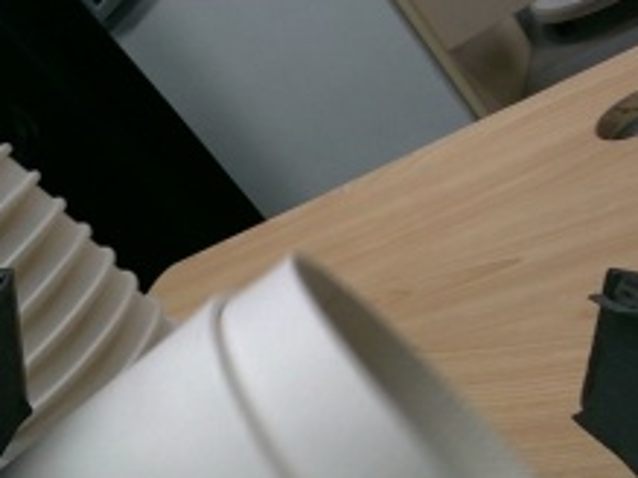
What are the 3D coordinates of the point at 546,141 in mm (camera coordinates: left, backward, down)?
(-146, -431, -63)

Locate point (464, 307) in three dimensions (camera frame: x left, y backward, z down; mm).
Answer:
(-78, -357, 38)

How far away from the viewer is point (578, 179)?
0.379 metres

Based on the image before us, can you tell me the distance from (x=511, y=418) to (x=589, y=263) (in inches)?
3.59

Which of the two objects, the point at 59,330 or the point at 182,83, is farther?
the point at 182,83

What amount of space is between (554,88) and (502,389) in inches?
10.53

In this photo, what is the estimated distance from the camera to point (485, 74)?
5.685ft

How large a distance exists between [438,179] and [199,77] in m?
1.482

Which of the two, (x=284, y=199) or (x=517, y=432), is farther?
(x=284, y=199)

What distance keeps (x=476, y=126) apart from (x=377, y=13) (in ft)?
3.733

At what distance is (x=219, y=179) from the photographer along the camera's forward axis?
1780mm

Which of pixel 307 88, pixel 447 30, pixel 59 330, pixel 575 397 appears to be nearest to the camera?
pixel 59 330

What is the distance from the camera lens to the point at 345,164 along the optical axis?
74.95 inches

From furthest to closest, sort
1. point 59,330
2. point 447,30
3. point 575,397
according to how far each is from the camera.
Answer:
point 447,30 > point 575,397 > point 59,330

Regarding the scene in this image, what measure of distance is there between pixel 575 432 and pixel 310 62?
155.0 centimetres

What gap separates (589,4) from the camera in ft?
6.091

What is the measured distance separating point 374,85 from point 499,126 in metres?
1.243

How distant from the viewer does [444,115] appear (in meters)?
1.693

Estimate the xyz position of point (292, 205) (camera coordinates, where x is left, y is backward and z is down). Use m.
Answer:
(0.091, -2.085, -0.109)

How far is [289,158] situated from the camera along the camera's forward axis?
1.949 meters

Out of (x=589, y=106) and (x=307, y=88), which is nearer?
(x=589, y=106)

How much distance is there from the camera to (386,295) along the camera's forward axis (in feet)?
1.362

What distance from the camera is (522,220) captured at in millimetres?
382
